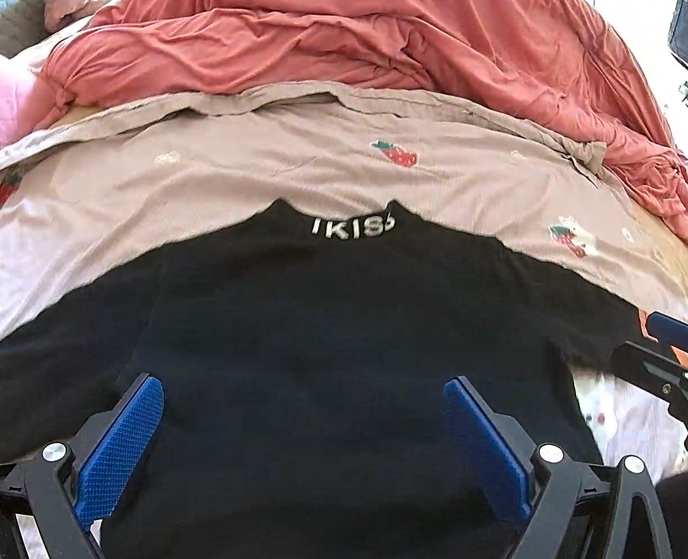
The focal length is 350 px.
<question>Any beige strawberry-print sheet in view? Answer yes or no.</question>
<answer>Yes</answer>
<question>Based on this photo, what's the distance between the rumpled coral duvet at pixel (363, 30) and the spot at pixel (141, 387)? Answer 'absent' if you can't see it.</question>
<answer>629 millimeters</answer>
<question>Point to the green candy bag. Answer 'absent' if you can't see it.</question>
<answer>absent</answer>
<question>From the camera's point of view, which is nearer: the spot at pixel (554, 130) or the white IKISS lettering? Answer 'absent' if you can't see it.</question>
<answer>The white IKISS lettering</answer>
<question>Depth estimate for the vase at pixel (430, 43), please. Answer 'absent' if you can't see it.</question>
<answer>absent</answer>
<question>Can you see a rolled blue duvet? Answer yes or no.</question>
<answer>No</answer>
